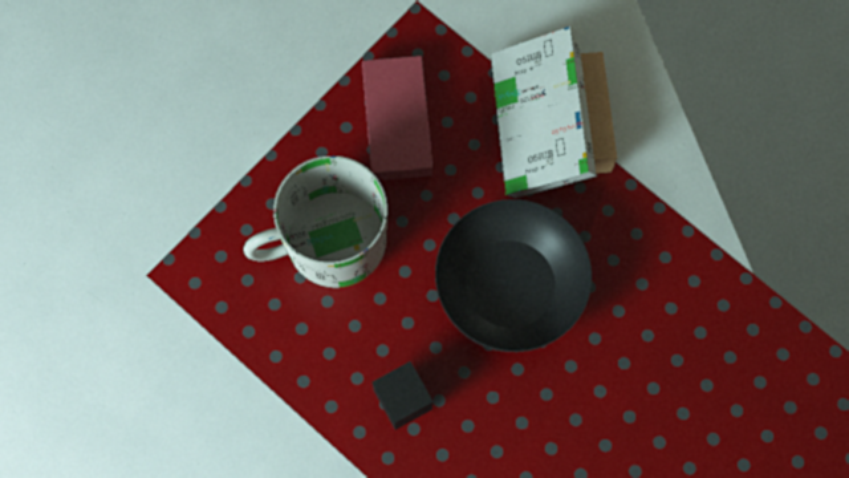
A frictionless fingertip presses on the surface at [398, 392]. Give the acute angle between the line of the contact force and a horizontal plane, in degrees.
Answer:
about 90°
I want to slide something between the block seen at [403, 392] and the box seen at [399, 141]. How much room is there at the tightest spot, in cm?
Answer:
about 18.5 centimetres
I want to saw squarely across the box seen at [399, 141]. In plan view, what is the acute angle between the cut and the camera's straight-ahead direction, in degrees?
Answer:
about 85°
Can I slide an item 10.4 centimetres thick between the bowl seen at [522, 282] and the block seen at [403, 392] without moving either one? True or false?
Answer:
false
